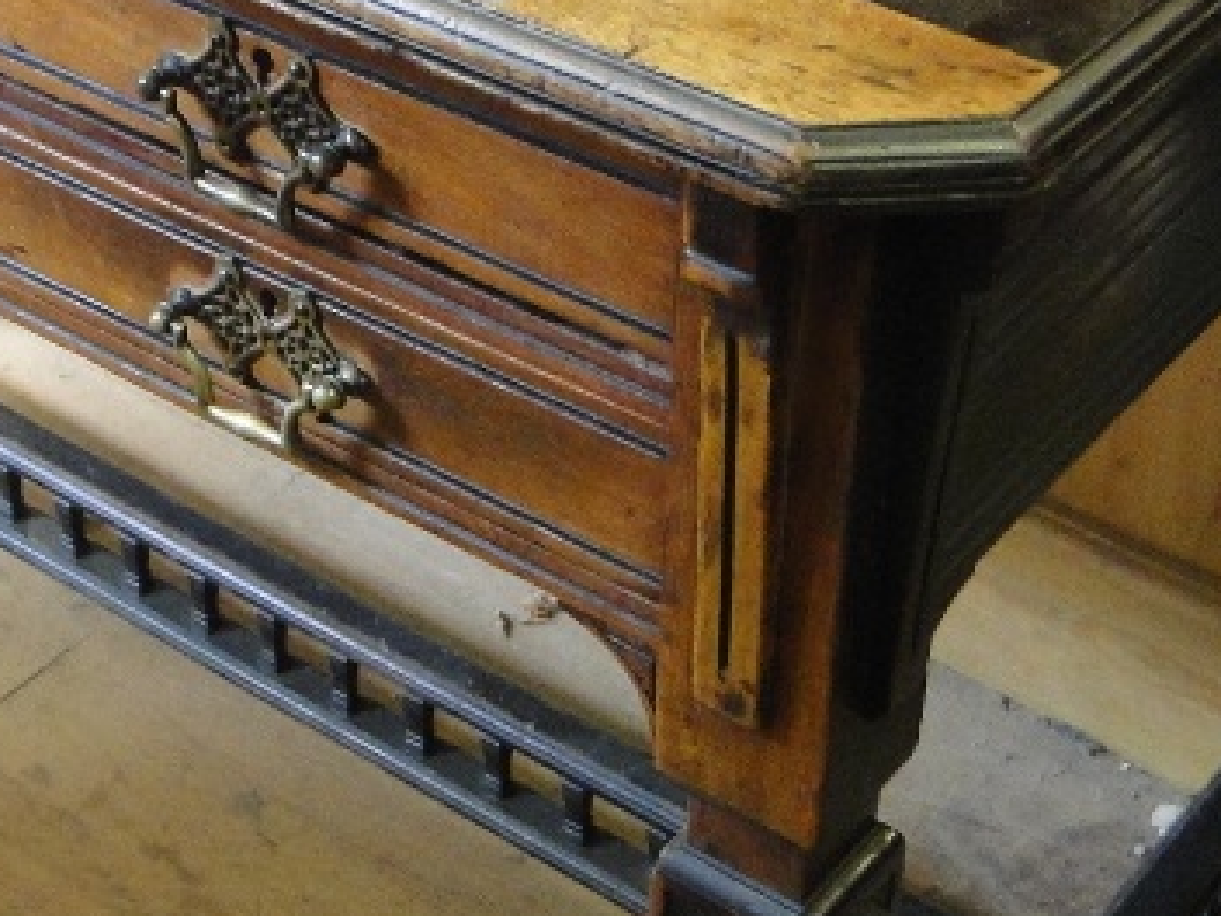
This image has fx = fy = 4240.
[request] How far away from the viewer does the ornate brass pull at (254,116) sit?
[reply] 122.2 centimeters
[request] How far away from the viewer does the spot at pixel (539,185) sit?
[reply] 116.7 centimeters
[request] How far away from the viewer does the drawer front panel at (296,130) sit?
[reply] 121.3 centimeters
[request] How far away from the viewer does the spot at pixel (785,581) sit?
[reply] 117.5 centimeters
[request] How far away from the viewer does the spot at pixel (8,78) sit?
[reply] 130.4 centimeters
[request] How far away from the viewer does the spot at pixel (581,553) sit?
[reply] 122.4 centimeters
